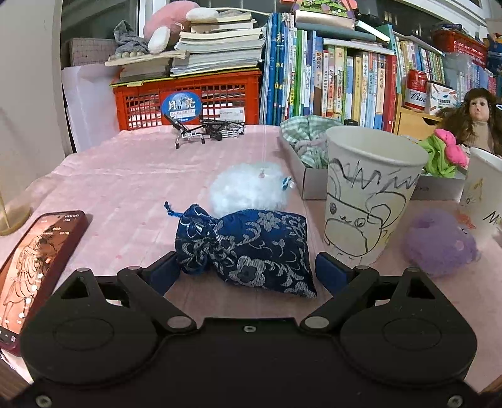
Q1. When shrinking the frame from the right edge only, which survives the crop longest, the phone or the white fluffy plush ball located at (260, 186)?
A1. The phone.

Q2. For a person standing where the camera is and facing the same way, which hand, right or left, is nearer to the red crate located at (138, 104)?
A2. Left.

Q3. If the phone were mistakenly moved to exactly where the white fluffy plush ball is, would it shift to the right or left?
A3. Right.

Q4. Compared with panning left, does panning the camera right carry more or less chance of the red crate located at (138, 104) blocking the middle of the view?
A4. Less.

